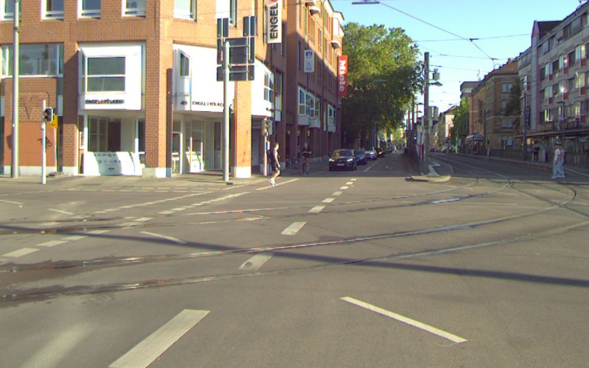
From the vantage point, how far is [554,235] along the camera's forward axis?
33.4ft

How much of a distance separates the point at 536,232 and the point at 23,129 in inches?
989

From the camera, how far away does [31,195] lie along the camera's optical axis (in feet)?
52.1

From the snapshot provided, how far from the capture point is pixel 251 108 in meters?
30.9

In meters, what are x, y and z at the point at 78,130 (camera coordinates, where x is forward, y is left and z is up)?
(27.84, 11.07, 2.59)

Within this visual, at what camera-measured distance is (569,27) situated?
218 ft

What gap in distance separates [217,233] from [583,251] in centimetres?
554

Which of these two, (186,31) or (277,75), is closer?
(186,31)

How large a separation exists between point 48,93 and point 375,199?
63.4ft

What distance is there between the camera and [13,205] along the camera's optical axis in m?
12.8

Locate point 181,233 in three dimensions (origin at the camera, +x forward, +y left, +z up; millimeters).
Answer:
(9308, 1894, -780)

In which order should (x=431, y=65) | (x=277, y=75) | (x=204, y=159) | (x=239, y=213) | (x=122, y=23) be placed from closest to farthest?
(x=239, y=213)
(x=122, y=23)
(x=431, y=65)
(x=204, y=159)
(x=277, y=75)

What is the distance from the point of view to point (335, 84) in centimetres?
7275

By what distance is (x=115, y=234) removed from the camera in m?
9.21

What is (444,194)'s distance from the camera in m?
17.9

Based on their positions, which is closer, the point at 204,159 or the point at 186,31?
the point at 186,31

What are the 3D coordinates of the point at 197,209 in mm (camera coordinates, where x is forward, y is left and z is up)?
(12828, 2239, -553)

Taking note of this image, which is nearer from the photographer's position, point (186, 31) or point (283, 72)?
point (186, 31)

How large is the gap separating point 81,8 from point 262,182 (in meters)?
13.2

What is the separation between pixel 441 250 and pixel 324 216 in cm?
342

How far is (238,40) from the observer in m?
25.9

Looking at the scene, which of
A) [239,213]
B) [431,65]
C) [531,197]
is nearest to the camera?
[239,213]

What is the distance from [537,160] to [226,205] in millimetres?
33130
